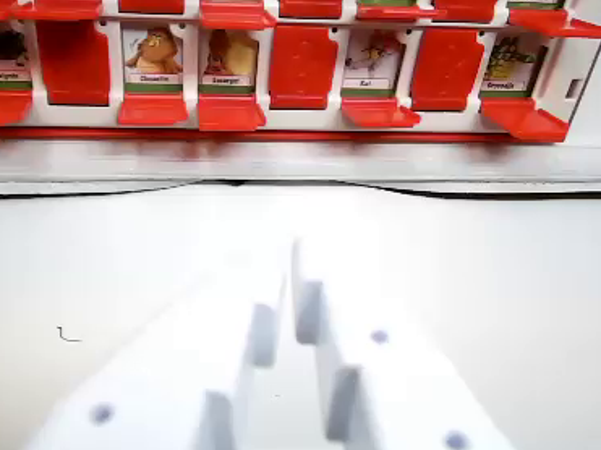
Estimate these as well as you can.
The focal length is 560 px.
[request] camera to the red game board at (243, 128) distance pls
In inches, please. Tell me briefly.
[reply] Looks like 8.9 in.
[request] For this image, determine the depth of point (499, 314). In inches, please. Tell me briefly.
[reply] 11.0 in or so.
[request] how far is point (47, 151) from point (460, 169) in real life
In inches, please. Tell me briefly.
[reply] About 7.9 in.
